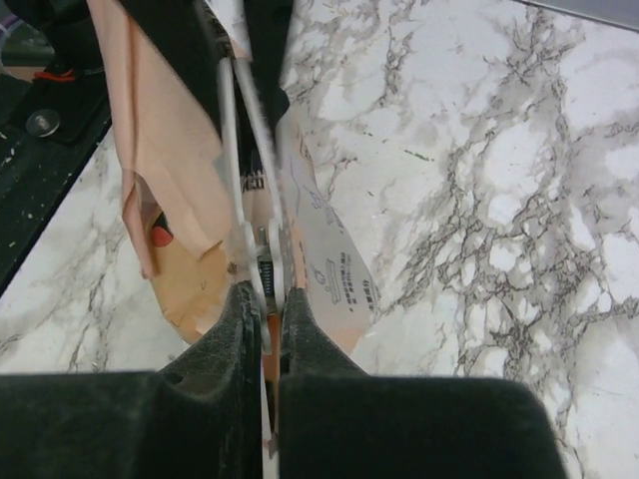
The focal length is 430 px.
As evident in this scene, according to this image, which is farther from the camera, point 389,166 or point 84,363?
point 389,166

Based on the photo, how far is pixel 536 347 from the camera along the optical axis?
329mm

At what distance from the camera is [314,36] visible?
0.437m

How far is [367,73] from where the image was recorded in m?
0.422

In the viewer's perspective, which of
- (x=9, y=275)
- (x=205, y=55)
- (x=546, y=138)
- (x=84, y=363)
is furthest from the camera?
(x=546, y=138)

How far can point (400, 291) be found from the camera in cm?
34.0

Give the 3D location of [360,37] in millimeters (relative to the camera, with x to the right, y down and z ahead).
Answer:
(41, -203, 439)

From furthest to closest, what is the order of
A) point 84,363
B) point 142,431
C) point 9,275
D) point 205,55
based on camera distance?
point 9,275
point 84,363
point 205,55
point 142,431

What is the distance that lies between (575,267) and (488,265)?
0.070 m

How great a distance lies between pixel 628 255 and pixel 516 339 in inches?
4.84

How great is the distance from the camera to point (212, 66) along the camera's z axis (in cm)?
14.7

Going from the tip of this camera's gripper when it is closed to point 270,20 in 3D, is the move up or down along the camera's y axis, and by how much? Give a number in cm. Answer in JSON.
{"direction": "up", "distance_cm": 9.0}

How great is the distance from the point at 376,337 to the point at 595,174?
245 mm

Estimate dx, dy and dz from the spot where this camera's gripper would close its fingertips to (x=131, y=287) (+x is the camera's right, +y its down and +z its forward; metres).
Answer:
(-0.133, 0.018, 0.181)

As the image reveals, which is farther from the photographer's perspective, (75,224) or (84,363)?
(75,224)

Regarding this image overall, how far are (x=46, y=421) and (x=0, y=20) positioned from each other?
55.1 centimetres

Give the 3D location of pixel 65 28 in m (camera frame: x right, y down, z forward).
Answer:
(-0.213, -0.177, 0.348)

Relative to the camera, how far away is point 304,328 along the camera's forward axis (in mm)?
102

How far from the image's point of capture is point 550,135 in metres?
0.404

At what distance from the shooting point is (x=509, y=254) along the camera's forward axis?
356 millimetres

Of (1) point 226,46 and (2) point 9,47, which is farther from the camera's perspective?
(2) point 9,47

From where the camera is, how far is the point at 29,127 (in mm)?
372

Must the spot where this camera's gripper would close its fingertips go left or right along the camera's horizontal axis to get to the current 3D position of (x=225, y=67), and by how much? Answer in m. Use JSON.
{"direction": "left", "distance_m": 0.018}

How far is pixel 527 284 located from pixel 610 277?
67 mm

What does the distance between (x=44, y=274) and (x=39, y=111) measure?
15.8cm

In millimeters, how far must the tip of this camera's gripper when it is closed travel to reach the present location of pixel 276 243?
19

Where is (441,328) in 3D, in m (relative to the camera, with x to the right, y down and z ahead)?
(0.091, 0.067, 0.330)
